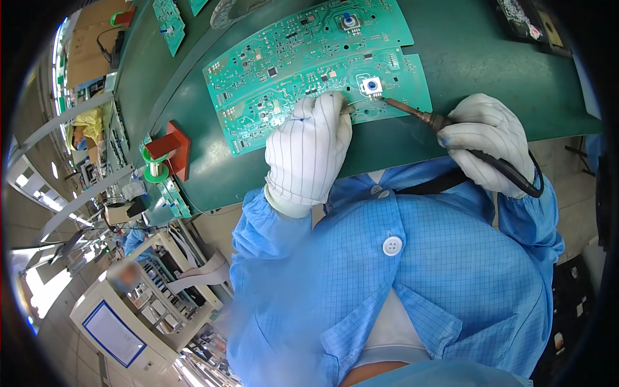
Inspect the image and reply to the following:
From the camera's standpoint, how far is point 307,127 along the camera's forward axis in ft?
0.575

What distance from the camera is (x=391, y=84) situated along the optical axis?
179 millimetres

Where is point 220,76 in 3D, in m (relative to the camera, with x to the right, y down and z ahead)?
(-0.135, -0.189, 0.234)

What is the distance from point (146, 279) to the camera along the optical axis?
778 millimetres

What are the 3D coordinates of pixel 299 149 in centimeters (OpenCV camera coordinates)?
(-1.1, -4.8, 18.3)

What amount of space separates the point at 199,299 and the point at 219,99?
4.187ft

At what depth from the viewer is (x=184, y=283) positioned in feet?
3.041

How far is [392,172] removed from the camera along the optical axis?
0.293 meters

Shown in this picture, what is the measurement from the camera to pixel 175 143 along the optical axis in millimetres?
359

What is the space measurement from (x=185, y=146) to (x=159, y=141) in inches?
2.86

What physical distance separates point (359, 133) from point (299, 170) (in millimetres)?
111

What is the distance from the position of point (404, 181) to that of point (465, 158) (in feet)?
0.456

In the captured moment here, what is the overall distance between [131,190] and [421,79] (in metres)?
1.061

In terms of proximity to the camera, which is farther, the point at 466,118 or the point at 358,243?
the point at 358,243

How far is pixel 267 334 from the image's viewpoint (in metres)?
0.180

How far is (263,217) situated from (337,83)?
0.182 metres

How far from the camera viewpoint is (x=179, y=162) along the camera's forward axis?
414mm

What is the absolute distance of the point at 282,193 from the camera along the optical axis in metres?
0.212

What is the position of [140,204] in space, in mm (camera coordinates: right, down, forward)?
(-964, 19, 824)
